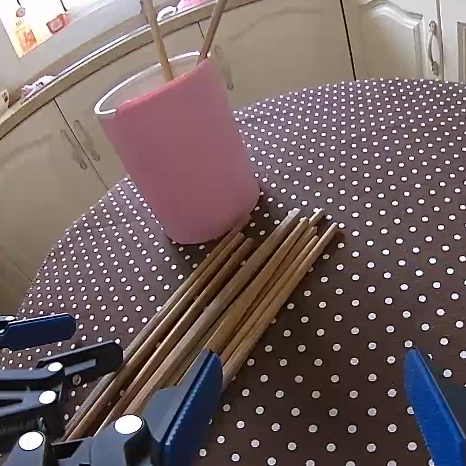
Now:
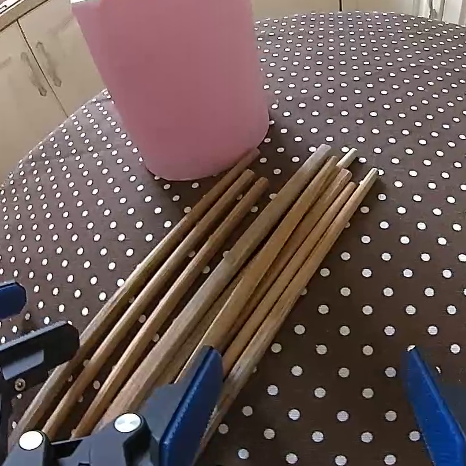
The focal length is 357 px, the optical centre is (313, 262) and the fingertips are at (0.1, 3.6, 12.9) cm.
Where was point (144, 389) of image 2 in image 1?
[149, 393]
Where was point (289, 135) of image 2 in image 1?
[273, 203]
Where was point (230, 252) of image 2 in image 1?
[220, 293]
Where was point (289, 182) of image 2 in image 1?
[267, 240]
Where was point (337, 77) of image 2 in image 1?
[317, 148]
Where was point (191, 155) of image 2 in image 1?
[197, 224]
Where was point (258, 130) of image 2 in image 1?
[248, 201]
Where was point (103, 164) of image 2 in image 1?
[134, 232]
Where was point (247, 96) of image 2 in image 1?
[236, 176]
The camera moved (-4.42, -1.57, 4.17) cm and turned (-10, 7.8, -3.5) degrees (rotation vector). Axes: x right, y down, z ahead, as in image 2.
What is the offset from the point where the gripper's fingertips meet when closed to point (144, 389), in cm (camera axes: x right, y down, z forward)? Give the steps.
In image 1: (149, 393)
Lens distortion: large, but it mostly cancels out here
Without the rotation = (149, 393) rotated by (10, -7.8, 3.5) degrees = (89, 321)
Disparity in y = 321 - 389 = -68 px
Pixels from centre = 321 - 262 = 59 px
Depth = (focal length · move down - pixels from centre · move ahead) / disparity = (357 · (-1.57) - 59 · 4.17) / (-68) = (-560.49 - 246.03) / (-68) = -806.52 / (-68) = 11.9 cm
Right of the camera ≈ -6.5 cm
Down from the camera ≈ 4.9 cm
Offset = (right, down, depth) - fingertips = (-6.5, 4.9, 11.9) - (0.1, 3.6, 12.9) = (-6.6, 1.3, -1.0) cm
Would the fingertips close on that exact spot? no
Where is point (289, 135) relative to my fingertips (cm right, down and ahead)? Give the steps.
In image 1: (273, 203)
Lens distortion: small
Without the rotation = (273, 203) rotated by (10, -7.8, 3.5) degrees = (225, 130)
Disparity in x = 225 - 289 = -64 px
Pixels from centre = 225 - 313 = -88 px
Depth = (focal length · move right - pixels from centre · move ahead) / disparity = (357 · (-4.42) - (-88) · 4.17) / (-64) = (-1577.94 - (-366.96)) / (-64) = -1210.98 / (-64) = 18.9 cm
Right of the camera ≈ -1.3 cm
Down from the camera ≈ -7.0 cm
Offset = (right, down, depth) - fingertips = (-1.3, -7.0, 18.9) - (0.1, 3.6, 12.9) = (-1.4, -10.6, 6.0) cm
Would the fingertips close on that exact spot? no
